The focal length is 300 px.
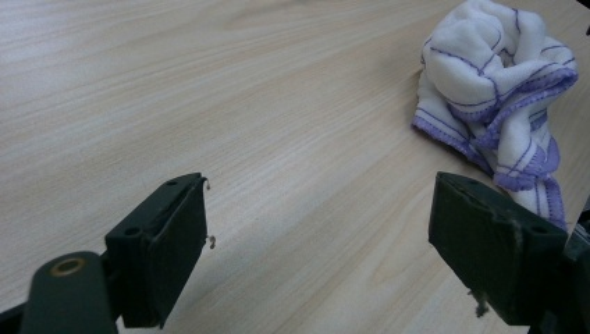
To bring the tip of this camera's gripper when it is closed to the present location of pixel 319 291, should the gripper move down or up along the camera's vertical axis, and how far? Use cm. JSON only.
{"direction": "down", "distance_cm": 4.5}

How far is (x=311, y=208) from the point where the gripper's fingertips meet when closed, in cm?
3.7

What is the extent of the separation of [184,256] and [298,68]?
15.3cm

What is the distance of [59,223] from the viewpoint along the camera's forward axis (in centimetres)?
11.5

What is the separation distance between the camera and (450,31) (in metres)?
0.173

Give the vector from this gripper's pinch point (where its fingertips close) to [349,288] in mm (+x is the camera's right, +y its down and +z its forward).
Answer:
(14, 46, 18)

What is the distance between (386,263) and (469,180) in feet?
0.235

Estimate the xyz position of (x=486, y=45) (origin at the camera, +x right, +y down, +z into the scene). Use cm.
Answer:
(11.1, -7.1, 17.4)

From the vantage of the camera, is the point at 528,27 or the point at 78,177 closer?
the point at 78,177

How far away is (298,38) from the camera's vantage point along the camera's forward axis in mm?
218

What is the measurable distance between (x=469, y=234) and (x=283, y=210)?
84 millimetres

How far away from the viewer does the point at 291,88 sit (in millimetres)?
189

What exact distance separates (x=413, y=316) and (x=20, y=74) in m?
0.215

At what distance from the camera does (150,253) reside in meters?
0.063

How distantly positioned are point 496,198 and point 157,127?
14.2 centimetres

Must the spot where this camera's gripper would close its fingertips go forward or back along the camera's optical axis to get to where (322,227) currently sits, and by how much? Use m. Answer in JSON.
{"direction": "forward", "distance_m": 0.031}

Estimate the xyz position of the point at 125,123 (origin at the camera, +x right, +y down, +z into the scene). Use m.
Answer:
(-0.082, -0.021, 0.145)

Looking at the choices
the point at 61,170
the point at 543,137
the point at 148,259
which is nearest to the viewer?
the point at 148,259

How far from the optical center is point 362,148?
0.178 meters

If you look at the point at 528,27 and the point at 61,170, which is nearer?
the point at 61,170

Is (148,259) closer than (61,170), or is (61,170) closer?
(148,259)

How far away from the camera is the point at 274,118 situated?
17.2 cm

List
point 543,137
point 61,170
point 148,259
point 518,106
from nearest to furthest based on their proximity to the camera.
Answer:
1. point 148,259
2. point 61,170
3. point 518,106
4. point 543,137

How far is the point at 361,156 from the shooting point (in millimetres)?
175

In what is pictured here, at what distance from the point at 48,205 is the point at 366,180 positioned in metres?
0.145

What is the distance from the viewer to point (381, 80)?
219 millimetres

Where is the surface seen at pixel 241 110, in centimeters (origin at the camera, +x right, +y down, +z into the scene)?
(-3.0, -3.2, 16.9)
